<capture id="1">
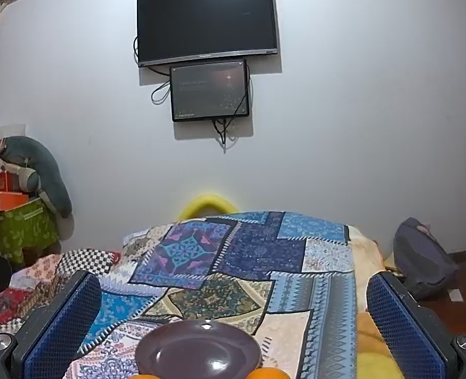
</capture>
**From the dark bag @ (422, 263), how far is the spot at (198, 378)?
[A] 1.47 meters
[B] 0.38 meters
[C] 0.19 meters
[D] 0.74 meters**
[A] 1.47 meters

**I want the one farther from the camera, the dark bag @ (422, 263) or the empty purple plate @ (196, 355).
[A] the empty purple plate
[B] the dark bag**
[B] the dark bag

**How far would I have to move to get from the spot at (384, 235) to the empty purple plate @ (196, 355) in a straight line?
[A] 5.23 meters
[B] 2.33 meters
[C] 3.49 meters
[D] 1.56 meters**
[D] 1.56 meters

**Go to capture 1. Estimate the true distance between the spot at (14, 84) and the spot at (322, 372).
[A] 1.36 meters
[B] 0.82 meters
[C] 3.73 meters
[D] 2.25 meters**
[D] 2.25 meters

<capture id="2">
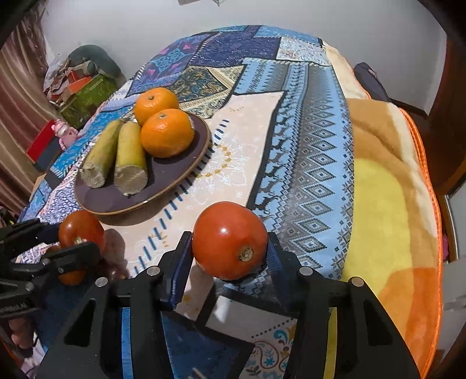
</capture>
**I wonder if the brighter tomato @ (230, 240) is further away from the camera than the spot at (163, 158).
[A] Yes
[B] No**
[B] No

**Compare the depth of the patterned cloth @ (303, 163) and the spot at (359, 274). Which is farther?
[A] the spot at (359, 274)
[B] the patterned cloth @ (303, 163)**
[B] the patterned cloth @ (303, 163)

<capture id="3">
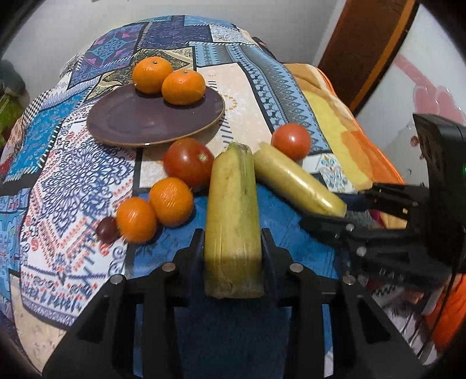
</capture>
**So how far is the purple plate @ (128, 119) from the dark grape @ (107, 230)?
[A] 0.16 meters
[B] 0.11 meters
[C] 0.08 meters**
[A] 0.16 meters

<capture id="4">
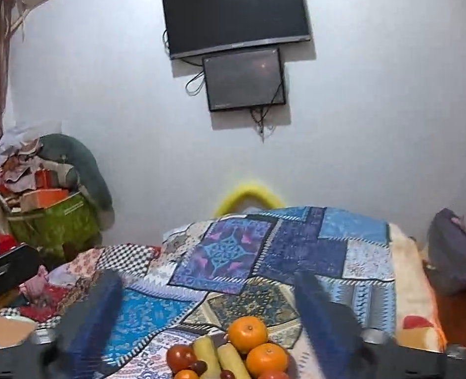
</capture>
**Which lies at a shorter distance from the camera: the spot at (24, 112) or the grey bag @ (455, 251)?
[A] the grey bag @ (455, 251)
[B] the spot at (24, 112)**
[A] the grey bag @ (455, 251)

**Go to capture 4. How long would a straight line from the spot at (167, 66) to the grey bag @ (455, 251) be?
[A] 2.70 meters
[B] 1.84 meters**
[B] 1.84 meters

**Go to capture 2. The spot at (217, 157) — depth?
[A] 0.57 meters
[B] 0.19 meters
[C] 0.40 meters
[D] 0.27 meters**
[B] 0.19 meters

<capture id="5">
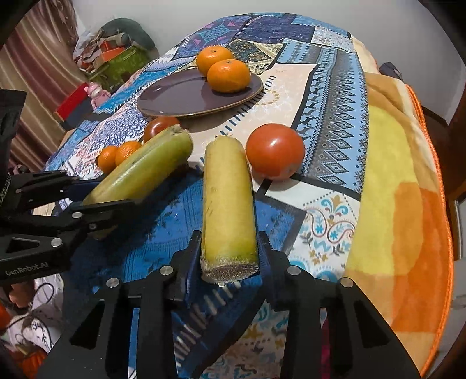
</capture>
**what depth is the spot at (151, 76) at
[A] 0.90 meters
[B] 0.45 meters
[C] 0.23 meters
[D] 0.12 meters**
[B] 0.45 meters

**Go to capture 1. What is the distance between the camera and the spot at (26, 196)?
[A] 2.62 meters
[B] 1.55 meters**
[B] 1.55 meters

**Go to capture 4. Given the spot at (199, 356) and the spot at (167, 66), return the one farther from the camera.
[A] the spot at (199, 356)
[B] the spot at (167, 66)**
[B] the spot at (167, 66)

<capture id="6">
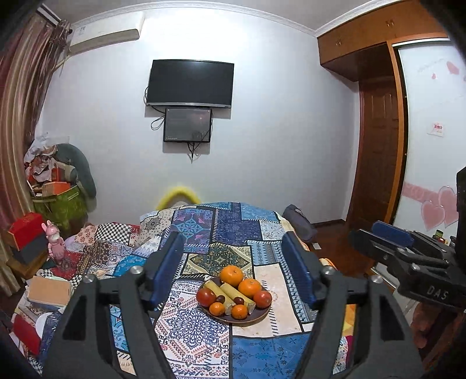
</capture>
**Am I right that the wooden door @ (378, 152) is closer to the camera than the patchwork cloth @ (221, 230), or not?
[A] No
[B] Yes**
[A] No

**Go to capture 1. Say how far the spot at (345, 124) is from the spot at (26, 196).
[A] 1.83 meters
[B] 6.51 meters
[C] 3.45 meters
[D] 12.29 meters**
[A] 1.83 meters

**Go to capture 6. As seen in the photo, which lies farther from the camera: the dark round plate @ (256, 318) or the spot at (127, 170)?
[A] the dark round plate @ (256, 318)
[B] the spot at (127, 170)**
[B] the spot at (127, 170)

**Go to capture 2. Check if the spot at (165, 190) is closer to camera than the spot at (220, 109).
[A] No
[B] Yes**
[B] Yes

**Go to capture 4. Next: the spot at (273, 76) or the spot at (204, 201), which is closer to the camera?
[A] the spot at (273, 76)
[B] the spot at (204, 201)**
[A] the spot at (273, 76)

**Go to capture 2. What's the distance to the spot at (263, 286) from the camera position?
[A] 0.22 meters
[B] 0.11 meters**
[B] 0.11 meters

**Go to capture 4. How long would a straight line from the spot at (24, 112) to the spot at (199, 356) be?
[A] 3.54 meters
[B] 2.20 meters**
[B] 2.20 meters

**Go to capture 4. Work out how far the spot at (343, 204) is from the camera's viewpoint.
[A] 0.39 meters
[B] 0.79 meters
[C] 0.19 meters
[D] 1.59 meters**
[D] 1.59 meters

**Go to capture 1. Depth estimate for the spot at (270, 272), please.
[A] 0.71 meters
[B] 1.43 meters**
[A] 0.71 meters

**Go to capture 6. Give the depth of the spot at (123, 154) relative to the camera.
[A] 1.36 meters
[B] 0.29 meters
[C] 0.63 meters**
[A] 1.36 meters

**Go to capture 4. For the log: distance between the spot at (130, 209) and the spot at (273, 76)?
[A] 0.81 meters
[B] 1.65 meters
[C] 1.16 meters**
[C] 1.16 meters

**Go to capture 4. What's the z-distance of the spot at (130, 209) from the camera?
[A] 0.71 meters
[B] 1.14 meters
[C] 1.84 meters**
[C] 1.84 meters

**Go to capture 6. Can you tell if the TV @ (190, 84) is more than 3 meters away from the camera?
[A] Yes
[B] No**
[B] No

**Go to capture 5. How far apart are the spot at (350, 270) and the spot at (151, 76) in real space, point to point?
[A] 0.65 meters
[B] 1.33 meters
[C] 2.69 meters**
[A] 0.65 meters

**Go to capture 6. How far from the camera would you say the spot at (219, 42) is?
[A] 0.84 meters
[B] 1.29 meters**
[B] 1.29 meters

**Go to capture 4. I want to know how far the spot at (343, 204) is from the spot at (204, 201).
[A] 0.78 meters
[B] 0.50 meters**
[A] 0.78 meters

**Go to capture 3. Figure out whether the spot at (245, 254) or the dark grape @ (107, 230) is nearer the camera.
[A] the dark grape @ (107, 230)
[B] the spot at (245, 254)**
[B] the spot at (245, 254)

